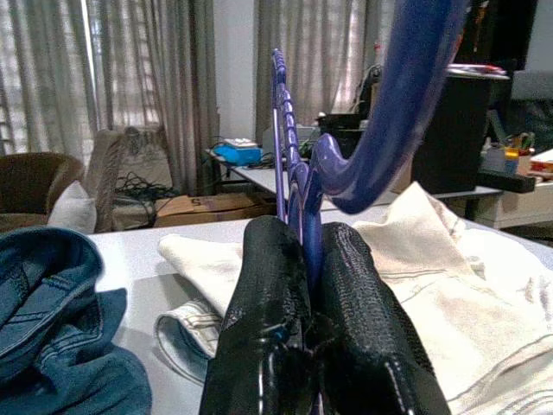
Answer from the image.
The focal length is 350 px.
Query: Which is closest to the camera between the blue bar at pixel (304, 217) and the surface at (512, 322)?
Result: The blue bar at pixel (304, 217)
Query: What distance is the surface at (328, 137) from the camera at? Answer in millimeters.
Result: 73 millimeters
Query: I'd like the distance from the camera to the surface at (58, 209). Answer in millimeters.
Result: 1287 millimeters
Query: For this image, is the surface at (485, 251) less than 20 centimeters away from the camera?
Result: No
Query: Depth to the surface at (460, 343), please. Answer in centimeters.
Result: 28.1 centimeters
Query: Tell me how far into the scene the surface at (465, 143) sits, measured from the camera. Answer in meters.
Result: 0.969 meters
